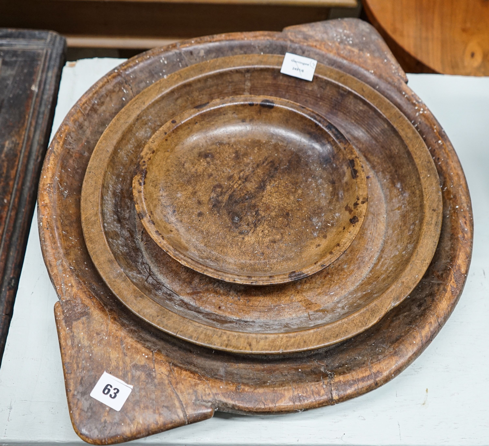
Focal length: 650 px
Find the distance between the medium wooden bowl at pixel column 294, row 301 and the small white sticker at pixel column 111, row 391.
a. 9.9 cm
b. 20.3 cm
b. 20.3 cm
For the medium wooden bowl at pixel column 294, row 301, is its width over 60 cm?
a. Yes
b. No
b. No
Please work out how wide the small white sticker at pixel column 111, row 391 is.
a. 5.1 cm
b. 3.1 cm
b. 3.1 cm
